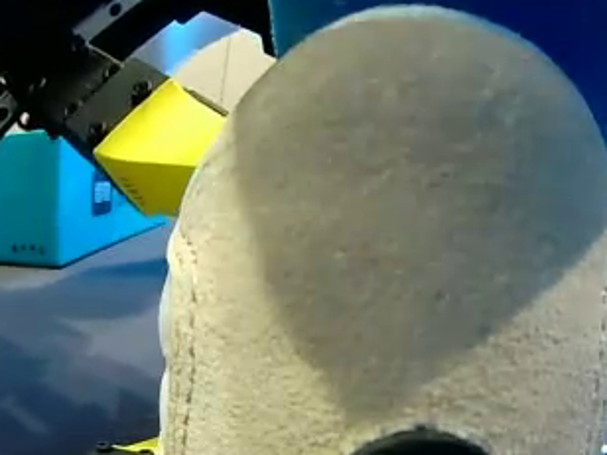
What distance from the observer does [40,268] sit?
0.38 meters

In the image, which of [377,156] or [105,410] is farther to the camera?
[105,410]

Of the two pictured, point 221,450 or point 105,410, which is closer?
point 221,450

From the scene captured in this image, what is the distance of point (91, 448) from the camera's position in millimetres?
131

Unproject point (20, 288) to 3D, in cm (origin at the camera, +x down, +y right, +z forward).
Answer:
(4.6, -25.9, 31.1)

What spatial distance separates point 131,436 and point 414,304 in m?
0.15

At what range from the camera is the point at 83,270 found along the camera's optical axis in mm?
384

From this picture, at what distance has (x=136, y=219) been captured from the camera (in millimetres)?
596

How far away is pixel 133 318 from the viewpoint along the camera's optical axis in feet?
0.89

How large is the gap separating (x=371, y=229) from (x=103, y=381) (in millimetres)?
188

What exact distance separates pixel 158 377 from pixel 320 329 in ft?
0.57

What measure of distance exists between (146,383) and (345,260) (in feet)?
0.58

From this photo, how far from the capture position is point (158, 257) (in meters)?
0.46

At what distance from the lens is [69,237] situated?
0.40 m

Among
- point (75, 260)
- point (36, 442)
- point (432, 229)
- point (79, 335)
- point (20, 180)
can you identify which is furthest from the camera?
point (75, 260)

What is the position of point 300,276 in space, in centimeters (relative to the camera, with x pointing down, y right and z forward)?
(0.6, 0.0, 5.4)

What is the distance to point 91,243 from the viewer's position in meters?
0.45

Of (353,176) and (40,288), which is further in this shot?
(40,288)

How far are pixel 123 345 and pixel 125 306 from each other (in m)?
0.08

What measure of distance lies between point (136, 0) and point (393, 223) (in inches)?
4.63

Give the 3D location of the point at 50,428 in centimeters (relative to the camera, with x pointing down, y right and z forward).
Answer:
(7.9, -11.2, 13.8)

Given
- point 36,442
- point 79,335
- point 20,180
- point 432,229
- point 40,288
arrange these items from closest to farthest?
point 432,229, point 36,442, point 79,335, point 40,288, point 20,180

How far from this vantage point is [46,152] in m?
0.36
